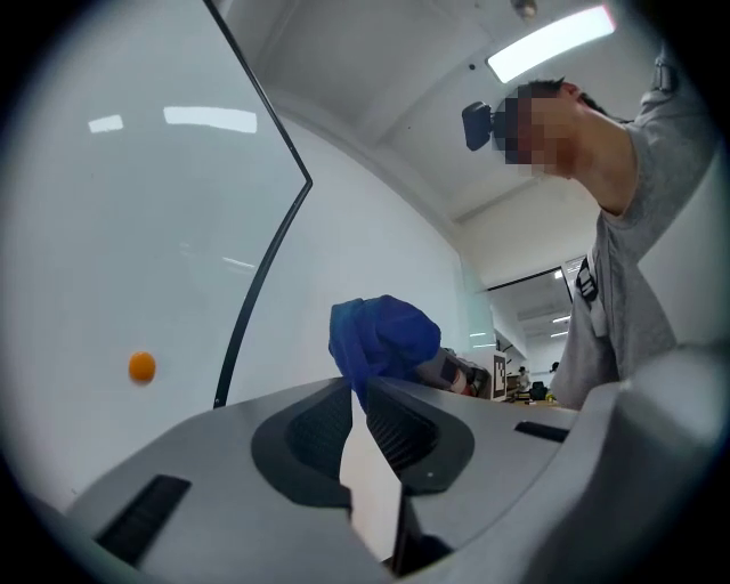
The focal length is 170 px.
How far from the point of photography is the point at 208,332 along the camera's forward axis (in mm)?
201

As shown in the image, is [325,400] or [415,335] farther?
[415,335]

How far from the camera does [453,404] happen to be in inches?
2.57

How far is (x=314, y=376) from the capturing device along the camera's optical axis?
575mm

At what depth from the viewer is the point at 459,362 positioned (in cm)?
15.2

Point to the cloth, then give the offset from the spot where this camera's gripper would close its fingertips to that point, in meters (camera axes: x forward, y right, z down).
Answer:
[383, 337], offset (0.002, 0.004, -0.023)

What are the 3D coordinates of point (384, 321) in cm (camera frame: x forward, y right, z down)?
(11.7, 1.4, 2.0)

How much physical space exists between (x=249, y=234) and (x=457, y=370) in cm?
36.7

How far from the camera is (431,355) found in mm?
111

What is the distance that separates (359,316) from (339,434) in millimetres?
77

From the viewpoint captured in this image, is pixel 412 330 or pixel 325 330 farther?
pixel 325 330

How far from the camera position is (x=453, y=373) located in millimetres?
146

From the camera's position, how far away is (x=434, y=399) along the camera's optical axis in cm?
7.1

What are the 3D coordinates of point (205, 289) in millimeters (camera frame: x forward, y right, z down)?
(200, -234, -4)

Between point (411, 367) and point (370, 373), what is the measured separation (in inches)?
1.22

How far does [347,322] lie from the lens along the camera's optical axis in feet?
0.394

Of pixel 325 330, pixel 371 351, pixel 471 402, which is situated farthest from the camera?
pixel 325 330

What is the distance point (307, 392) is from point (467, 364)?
157 mm
